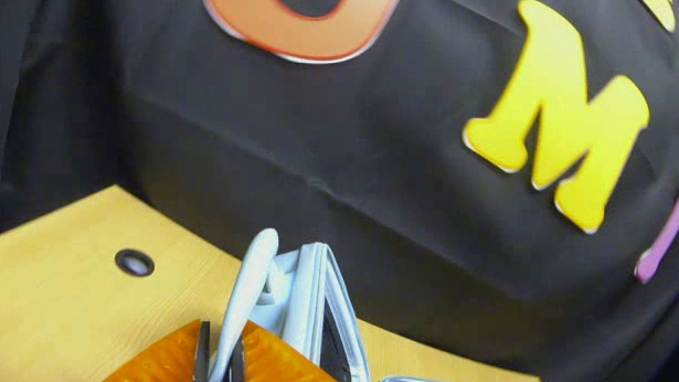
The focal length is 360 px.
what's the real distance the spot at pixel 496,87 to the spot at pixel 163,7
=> Roughly 477 millimeters.
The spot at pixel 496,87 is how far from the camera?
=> Depth: 428 millimeters.
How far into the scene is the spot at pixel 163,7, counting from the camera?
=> 380 millimeters.
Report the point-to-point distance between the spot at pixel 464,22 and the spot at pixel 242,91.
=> Roughly 328 millimeters in a straight line.
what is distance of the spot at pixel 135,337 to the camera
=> 265 millimeters or so.
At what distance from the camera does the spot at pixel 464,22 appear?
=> About 409 millimeters.
